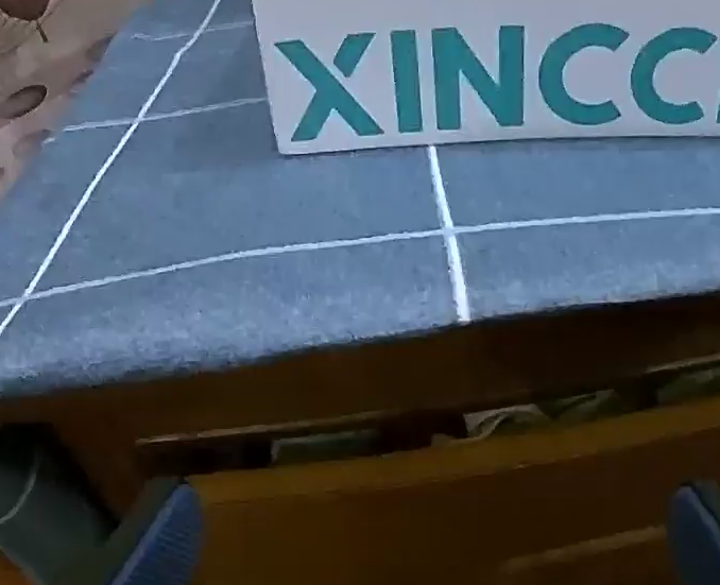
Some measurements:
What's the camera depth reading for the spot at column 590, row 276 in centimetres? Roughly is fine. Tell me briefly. About 16 cm from the camera.
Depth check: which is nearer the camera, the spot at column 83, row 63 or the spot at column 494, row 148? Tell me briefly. Closer: the spot at column 494, row 148
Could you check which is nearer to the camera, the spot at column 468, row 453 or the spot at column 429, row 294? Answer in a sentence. It's the spot at column 429, row 294.
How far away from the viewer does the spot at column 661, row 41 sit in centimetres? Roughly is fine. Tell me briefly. Around 19 cm.
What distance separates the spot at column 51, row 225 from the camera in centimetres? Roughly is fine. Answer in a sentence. I'd estimate 22 cm.
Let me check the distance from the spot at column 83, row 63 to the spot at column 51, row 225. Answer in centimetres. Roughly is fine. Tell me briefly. About 43 cm.
